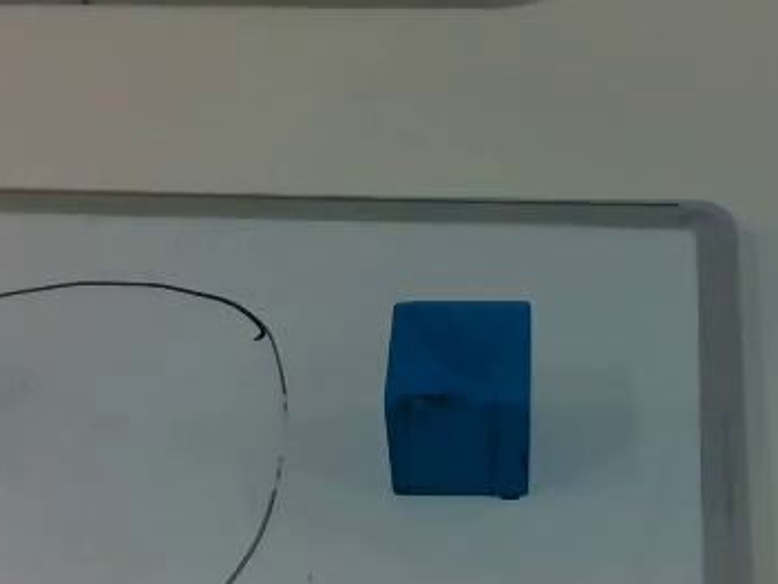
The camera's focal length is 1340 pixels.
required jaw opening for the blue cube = 4.8 centimetres.
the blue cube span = 6.9 centimetres.
